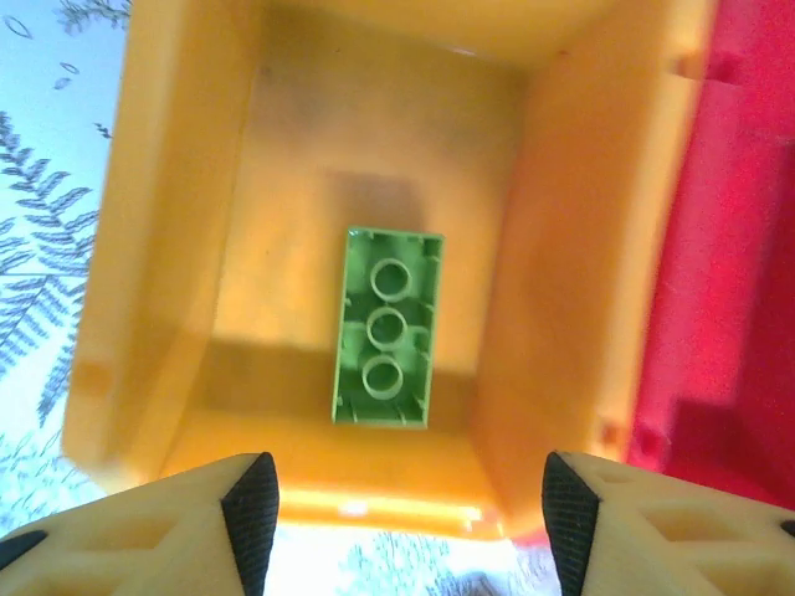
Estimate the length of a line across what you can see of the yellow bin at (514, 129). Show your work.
Physical size ≈ 11.7 cm
Edge pixels: (104, 195), (651, 285)
Size in pixels = sqrt((651 - 104)^2 + (285 - 195)^2) = 554 px
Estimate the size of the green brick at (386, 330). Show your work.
Physical size ≈ 6.2 cm
Edge pixels: (379, 423), (395, 232)
Size in pixels = sqrt((395 - 379)^2 + (423 - 232)^2) = 192 px
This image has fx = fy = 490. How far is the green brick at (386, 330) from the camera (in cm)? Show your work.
Depth = focal length * physical size / size in pixels = 490 * 6.2 / 192 = 15.8 cm
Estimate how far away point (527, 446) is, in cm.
13.9
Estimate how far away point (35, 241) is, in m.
0.157
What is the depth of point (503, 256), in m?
0.177
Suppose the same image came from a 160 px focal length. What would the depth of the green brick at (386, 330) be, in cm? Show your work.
Depth = focal length * physical size / size in pixels = 160 * 6.2 / 192 = 5.2 cm
